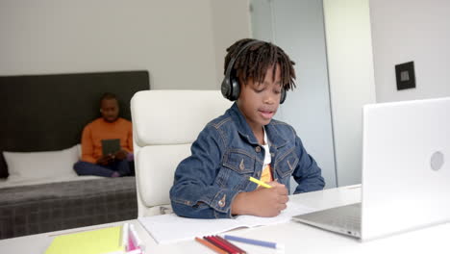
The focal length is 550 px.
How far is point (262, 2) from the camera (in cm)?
412.6
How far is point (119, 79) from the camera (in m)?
4.98
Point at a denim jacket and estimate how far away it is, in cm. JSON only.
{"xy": [236, 165], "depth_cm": 179.9}
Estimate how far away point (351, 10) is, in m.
3.27
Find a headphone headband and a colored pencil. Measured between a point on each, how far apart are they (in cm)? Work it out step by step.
Headphone headband: pixel (234, 82), depth: about 184.1 cm
Colored pencil: pixel (255, 241), depth: about 127.5 cm
Difference across the image: about 41.6 cm
Depth difference = 184.1 - 127.5 = 56.6 cm
Straight-line distance = sqrt(difference across the image^2 + depth difference^2) = sqrt(41.6^2 + 56.6^2) = 70.2 cm
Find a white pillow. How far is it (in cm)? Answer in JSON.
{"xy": [41, 164], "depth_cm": 436.0}
